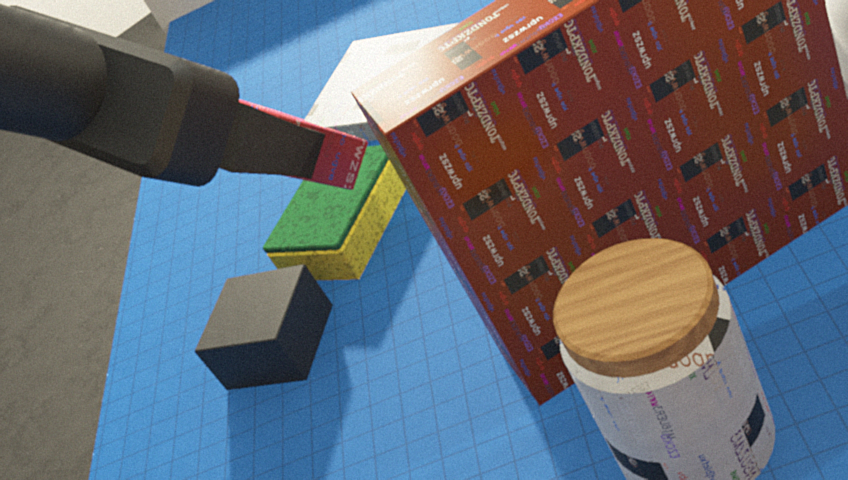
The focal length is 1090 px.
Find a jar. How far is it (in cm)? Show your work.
Position in the image: (664, 364)
Opposite edges: (584, 399), (744, 340)
Size in the image = sqrt((744 - 584)^2 + (399 - 340)^2) = 171 px
Physical size: about 7.6 cm
Depth = focal length * physical size / size in the image = 1090 * 7.6 / 171 = 48.4 cm
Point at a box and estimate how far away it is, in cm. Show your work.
Position in the image: (265, 328)
Opposite edges: (201, 335), (327, 319)
Size in the image = sqrt((327 - 201)^2 + (335 - 319)^2) = 127 px
Physical size: about 8.5 cm
Depth = focal length * physical size / size in the image = 1090 * 8.5 / 127 = 73.0 cm
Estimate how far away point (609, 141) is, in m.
0.543
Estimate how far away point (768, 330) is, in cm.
58.7
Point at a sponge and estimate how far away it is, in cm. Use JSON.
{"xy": [337, 222], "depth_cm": 76.6}
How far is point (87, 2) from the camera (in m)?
3.538
